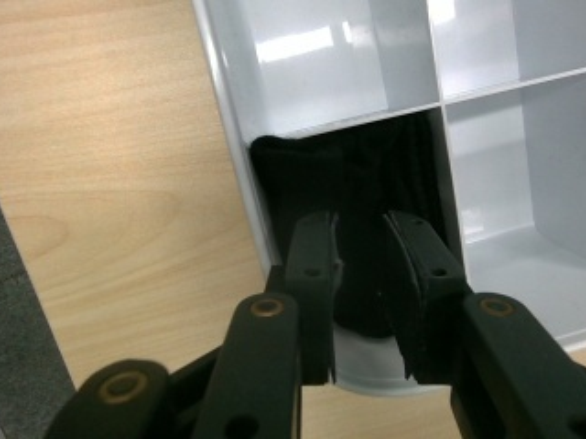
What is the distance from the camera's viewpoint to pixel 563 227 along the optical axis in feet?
0.535

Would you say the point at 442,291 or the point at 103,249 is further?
the point at 103,249

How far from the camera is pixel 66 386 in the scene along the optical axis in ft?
2.989

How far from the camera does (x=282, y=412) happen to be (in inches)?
1.96

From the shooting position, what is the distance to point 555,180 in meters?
0.160

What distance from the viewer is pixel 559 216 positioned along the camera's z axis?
0.163m

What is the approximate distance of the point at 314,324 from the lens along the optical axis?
7.5 centimetres

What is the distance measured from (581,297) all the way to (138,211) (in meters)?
0.176

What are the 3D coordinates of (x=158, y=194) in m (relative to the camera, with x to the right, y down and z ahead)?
(-0.057, -0.010, 0.173)

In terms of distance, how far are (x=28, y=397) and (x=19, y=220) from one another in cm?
96.6

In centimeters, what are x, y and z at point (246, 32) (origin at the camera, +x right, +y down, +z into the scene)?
(-1.8, -7.4, 15.7)

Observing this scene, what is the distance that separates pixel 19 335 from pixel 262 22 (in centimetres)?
96.0

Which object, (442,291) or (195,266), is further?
(195,266)

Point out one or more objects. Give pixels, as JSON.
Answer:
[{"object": "black cloth", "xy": [348, 183]}]

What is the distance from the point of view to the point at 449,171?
0.121 m

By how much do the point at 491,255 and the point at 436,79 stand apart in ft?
0.313

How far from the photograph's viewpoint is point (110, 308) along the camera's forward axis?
183mm

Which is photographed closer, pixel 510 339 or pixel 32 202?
pixel 510 339
